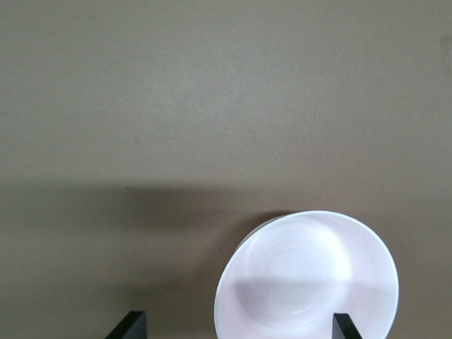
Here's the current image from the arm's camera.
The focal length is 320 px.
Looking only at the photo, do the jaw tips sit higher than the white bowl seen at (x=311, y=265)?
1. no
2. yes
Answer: 1
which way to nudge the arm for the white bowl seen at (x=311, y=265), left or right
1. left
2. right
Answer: 2
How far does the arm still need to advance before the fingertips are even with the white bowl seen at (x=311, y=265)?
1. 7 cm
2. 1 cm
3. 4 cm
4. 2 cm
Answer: 1
